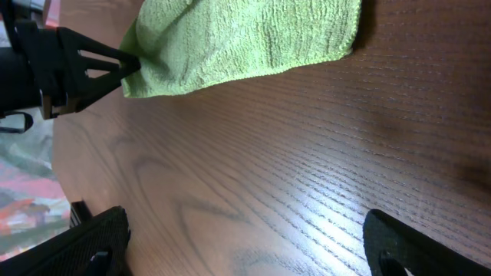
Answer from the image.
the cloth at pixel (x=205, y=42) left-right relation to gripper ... left
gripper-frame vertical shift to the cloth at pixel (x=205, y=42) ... up: 5.5 cm
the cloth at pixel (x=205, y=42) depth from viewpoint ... 22.6 cm
